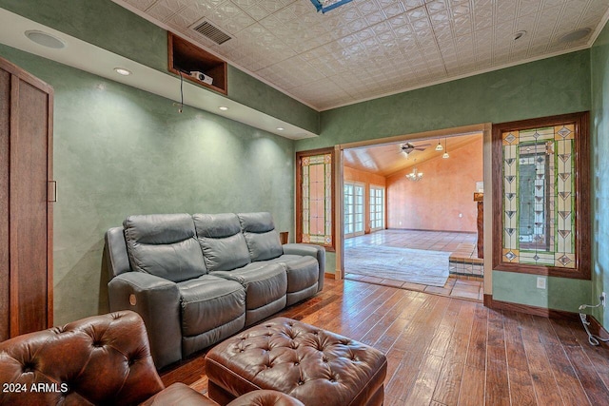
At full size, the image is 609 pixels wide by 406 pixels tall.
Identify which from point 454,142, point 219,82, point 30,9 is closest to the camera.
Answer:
point 30,9

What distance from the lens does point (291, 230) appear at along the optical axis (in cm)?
459

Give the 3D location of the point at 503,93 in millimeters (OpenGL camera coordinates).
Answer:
(2262, 1242, -3010)

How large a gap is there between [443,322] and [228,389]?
225cm

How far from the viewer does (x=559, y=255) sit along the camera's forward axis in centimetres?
278

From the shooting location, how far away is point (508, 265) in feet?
9.83

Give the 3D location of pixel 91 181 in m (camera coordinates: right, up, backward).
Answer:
(-1.86, 0.19, -2.32)

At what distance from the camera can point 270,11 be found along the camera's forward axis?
2.16m

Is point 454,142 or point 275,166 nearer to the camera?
point 275,166

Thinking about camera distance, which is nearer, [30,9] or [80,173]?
[30,9]

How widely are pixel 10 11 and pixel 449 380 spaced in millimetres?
3610

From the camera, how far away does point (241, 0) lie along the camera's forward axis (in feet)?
6.65

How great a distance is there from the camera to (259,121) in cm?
366

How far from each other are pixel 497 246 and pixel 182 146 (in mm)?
3773

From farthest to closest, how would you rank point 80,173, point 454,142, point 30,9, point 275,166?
point 454,142
point 275,166
point 80,173
point 30,9

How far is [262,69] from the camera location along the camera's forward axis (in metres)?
3.12

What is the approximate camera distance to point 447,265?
17.0 ft

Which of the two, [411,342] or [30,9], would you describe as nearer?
[30,9]

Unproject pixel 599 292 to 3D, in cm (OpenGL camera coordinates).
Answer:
(266, -81, -239)

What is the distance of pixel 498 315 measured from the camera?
112 inches

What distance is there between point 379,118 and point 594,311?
3.10 metres

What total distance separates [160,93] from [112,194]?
114 cm

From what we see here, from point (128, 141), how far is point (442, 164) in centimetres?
1194
